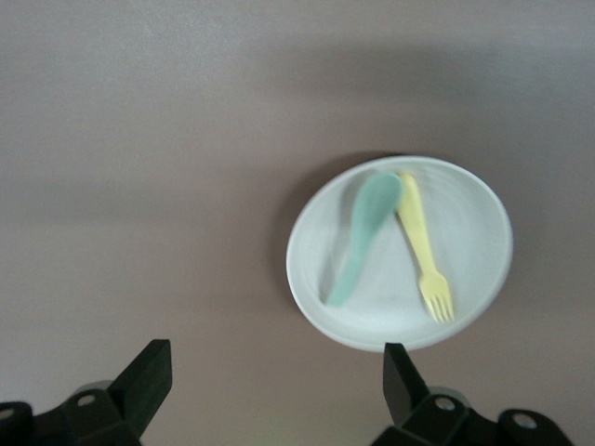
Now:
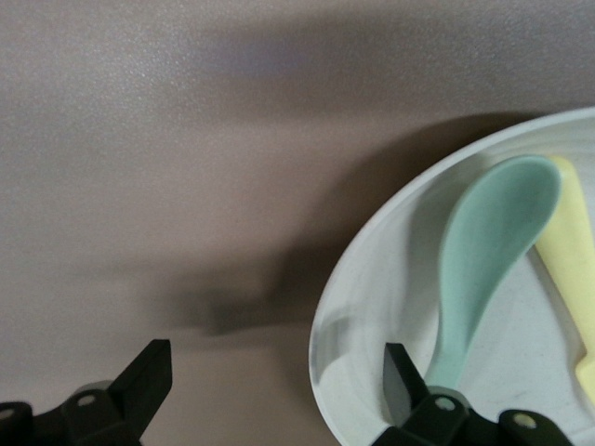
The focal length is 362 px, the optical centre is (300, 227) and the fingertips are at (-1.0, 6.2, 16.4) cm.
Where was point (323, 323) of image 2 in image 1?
[296, 236]
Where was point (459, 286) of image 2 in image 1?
[360, 228]
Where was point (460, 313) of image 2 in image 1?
[360, 242]
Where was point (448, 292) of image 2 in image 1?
[354, 231]
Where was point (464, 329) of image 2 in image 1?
[361, 251]
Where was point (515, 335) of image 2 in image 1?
[390, 261]
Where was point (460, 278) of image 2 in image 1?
[360, 224]
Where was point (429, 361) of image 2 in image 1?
[344, 266]
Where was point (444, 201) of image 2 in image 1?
[358, 186]
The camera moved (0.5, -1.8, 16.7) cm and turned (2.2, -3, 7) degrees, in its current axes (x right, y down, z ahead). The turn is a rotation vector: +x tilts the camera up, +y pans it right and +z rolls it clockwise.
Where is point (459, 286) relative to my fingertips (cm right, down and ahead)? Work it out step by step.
Same point in image 1: (360, 228)
Lens distortion: small
Corrected for the turn = (360, 228) rotated by (-2.2, 3, -7) degrees = (380, 233)
Shift in x = 380 - 459 = -79 px
Pixels from centre = 380 - 300 = 80 px
Depth = (focal length * move right - pixels from centre * move ahead) / shift = (362 * 0.5 - 80 * 16.7) / (-79) = (181 - 1336) / (-79) = -1155 / (-79) = 14.6 cm
Right of the camera = (x - centre x) * depth / focal length = (459 - 300) * 14.6 / 362 = 6.4 cm
Down from the camera = (y - centre y) * depth / focal length = (286 - 227) * 14.6 / 362 = 2.4 cm
Offset = (right, down, depth) - fingertips = (6.4, 2.4, 14.6) - (-1.0, 6.2, 16.4) = (7.4, -3.8, -1.8) cm
If I closed now, would that point be between the fingertips? no
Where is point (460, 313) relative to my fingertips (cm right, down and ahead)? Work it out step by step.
Same point in image 1: (360, 242)
Lens distortion: small
Corrected for the turn = (360, 242) rotated by (-2.2, 3, -7) degrees = (382, 247)
Shift in x = 382 - 460 = -78 px
Pixels from centre = 382 - 300 = 82 px
Depth = (focal length * move right - pixels from centre * move ahead) / shift = (362 * 0.5 - 82 * 16.7) / (-78) = (181 - 1369.4) / (-78) = -1188.4 / (-78) = 15.2 cm
Right of the camera = (x - centre x) * depth / focal length = (460 - 300) * 15.2 / 362 = 6.7 cm
Down from the camera = (y - centre y) * depth / focal length = (313 - 227) * 15.2 / 362 = 3.6 cm
Offset = (right, down, depth) - fingertips = (6.7, 3.6, 15.2) - (-1.0, 6.2, 16.4) = (7.7, -2.6, -1.2) cm
If I closed now, would that point be between the fingertips? no
